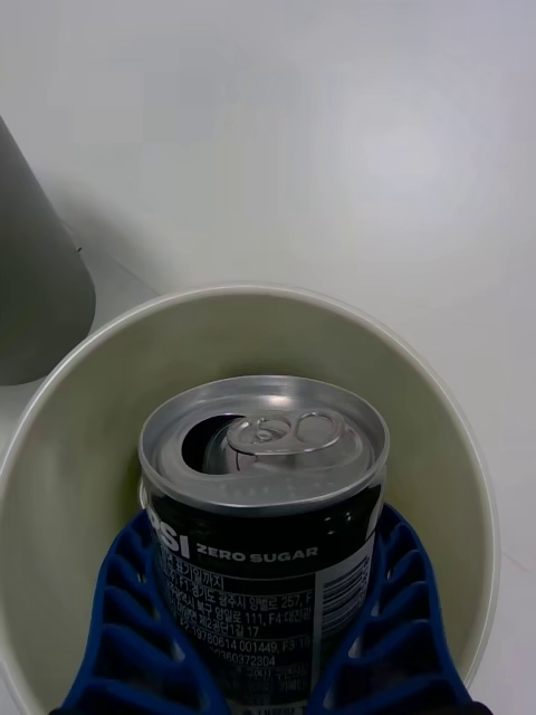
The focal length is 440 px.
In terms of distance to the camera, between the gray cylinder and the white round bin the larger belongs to the gray cylinder.
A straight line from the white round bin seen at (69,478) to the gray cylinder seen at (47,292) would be 156 millimetres long.
